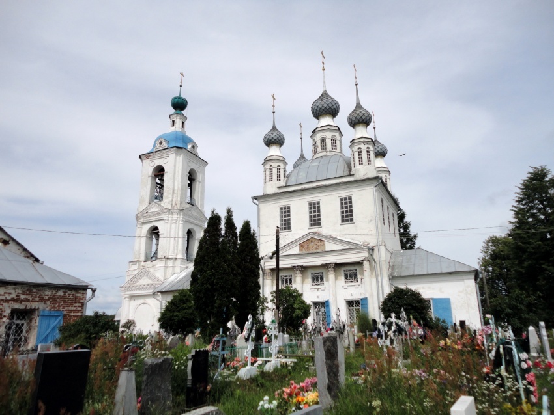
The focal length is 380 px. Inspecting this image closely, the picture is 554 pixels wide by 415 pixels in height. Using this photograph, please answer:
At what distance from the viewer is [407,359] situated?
9.46 m

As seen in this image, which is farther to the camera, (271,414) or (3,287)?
(3,287)

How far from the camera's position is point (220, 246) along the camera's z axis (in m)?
18.5

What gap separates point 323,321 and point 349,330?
14.3 ft

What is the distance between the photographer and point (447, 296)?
20.9 m

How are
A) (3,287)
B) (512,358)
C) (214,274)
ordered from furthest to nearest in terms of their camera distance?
1. (214,274)
2. (3,287)
3. (512,358)

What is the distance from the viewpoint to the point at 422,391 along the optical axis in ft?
18.1

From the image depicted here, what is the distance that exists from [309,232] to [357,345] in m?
8.30

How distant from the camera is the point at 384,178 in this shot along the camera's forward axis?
35.3 meters

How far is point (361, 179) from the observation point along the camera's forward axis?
23.3 metres

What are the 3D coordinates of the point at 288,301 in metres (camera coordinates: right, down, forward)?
(0.59, 4.83, 19.73)

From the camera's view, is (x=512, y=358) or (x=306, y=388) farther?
(x=306, y=388)

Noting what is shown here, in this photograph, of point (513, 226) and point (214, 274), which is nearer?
point (214, 274)

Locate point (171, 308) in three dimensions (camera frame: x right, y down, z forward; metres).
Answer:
(-6.29, 6.02, 22.86)

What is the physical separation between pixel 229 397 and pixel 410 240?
104 ft

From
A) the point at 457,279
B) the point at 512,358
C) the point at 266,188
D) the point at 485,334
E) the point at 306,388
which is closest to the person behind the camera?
the point at 512,358

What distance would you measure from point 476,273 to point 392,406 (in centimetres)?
1817

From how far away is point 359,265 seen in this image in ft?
71.7

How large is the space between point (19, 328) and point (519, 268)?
24269 millimetres

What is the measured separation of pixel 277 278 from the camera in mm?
17828

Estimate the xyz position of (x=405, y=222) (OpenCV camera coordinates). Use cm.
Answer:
(1232, 147, 3700)

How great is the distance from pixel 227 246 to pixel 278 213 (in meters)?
7.19

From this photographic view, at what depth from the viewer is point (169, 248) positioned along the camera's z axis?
31547 mm
